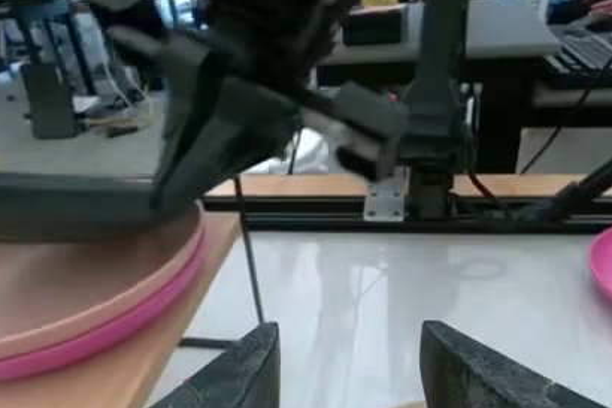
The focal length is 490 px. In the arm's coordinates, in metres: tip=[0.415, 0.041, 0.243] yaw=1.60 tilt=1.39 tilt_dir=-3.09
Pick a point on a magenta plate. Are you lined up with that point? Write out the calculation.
Magenta plate: at (52, 350)
Spot straight below the gripper: below the picture
Gap right in the picture ≈ -0.139 m
Gap up in the picture ≈ 0.092 m
Picture right, in the arm's axes = (cos(yaw), sin(yaw)) = (cos(1.60), sin(1.60)) = (-0.029, 1.000)
Picture up, in the arm's axes = (-sin(yaw), cos(yaw)) = (-1.000, -0.029)
Move = gap right × picture right + gap up × picture up = -0.139 × (-0.029, 1.000) + 0.092 × (-1.000, -0.029) = (-0.088, -0.142) m
Target = tip + move = (0.415, 0.041) + (-0.088, -0.142) = (0.327, -0.101) m
Distance to move = √((-0.088)² + (-0.142)²) = 0.167 m
Lined up (within 0.02 m)? 0.167 ≥ 0.02, so no
